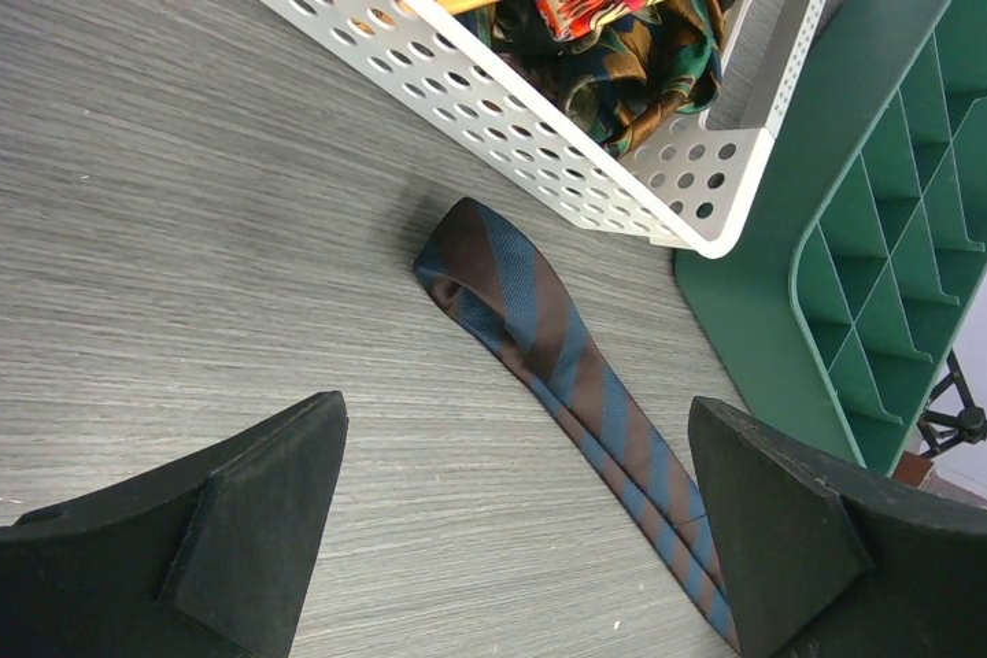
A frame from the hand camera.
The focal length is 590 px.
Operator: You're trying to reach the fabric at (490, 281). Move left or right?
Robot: left
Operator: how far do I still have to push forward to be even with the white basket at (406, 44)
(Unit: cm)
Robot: 10.3
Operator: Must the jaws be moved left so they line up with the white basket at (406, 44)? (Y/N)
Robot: Y.
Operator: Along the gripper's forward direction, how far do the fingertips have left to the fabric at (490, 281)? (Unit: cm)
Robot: 8.1
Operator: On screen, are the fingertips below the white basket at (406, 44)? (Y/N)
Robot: Y.
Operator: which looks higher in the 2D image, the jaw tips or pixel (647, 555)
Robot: The jaw tips.
